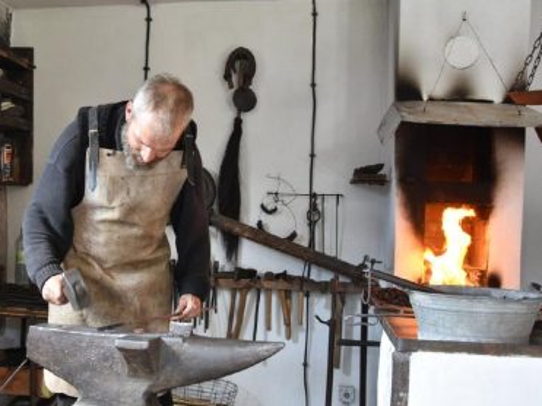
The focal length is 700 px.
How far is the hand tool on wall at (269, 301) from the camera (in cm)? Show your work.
Endpoints: (269, 271), (267, 331)
Actual size ~ 33.1 cm
Size in pixels = sqrt((269 - 267)**2 + (331 - 271)**2) = 60 px
Depth = focal length * actual size / size in pixels = 700 * 33.1 / 60 = 386.2 cm
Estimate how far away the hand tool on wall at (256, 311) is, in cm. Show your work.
Endpoints: (258, 288), (254, 340)
Actual size ~ 29.7 cm
Size in pixels = sqrt((258 - 254)**2 + (340 - 288)**2) = 52 px
Depth = focal length * actual size / size in pixels = 700 * 29.7 / 52 = 399.8 cm
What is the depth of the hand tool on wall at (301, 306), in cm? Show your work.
Endpoints: (302, 286), (299, 325)
Actual size ~ 22.2 cm
Size in pixels = sqrt((302 - 299)**2 + (325 - 286)**2) = 39 px
Depth = focal length * actual size / size in pixels = 700 * 22.2 / 39 = 398.5 cm
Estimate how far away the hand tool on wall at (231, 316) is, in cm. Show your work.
Endpoints: (234, 288), (229, 338)
Actual size ~ 28.4 cm
Size in pixels = sqrt((234 - 229)**2 + (338 - 288)**2) = 50 px
Depth = focal length * actual size / size in pixels = 700 * 28.4 / 50 = 397.6 cm
